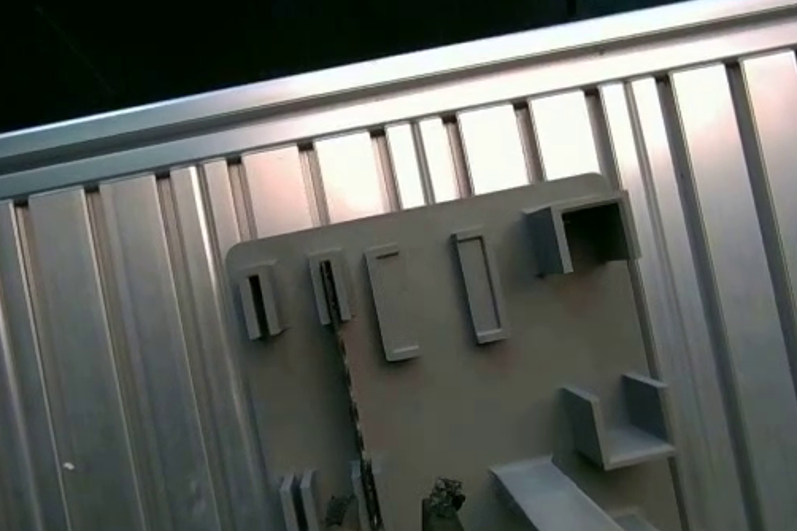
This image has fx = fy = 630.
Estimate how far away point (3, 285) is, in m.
0.34
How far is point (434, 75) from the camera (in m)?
0.34
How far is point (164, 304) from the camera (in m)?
0.34
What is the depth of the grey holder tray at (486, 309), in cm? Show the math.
True size ~ 20.0 cm
Edge pixels: (267, 458), (655, 381)
Apparent size = sqrt((655 - 267)**2 + (458 - 381)**2) = 396 px
Depth = focal length * true size / apparent size = 630 * 20.0 / 396 = 31.8 cm
